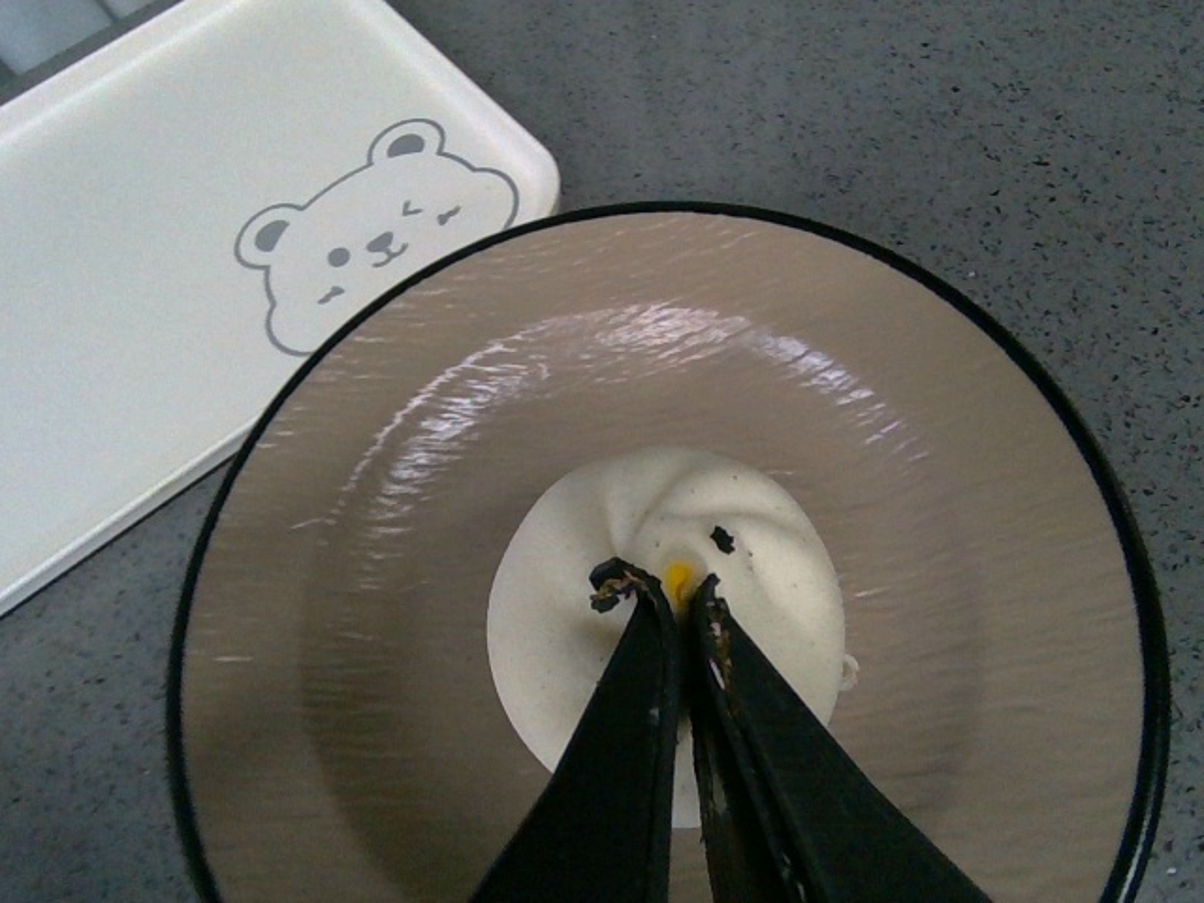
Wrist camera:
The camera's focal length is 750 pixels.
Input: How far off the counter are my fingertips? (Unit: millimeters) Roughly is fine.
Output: The drop is 106 millimeters.
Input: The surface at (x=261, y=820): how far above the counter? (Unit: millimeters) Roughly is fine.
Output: It's 43 millimeters up.
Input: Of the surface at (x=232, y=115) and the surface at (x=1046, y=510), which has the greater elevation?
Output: It's the surface at (x=1046, y=510).
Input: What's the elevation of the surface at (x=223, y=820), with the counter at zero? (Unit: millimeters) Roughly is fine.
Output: Its height is 46 millimeters.
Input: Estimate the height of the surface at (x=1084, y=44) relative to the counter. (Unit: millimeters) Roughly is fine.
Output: Its height is 0 millimeters.
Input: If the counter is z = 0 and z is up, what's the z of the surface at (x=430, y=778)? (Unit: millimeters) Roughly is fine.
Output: It's 25 millimeters up.
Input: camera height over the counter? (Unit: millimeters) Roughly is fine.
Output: It's 206 millimeters up.
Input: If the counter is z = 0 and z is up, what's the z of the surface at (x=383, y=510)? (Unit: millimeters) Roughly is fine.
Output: It's 31 millimeters up.
